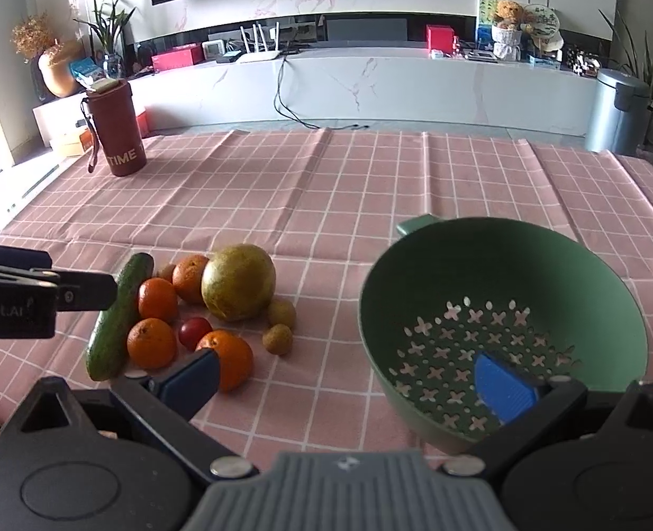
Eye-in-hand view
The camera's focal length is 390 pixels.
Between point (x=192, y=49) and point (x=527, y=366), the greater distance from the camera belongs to point (x=192, y=49).
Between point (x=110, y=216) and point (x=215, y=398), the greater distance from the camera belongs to point (x=110, y=216).
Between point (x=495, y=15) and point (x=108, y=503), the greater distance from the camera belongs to point (x=495, y=15).
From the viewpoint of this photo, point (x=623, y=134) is 47 inches away.
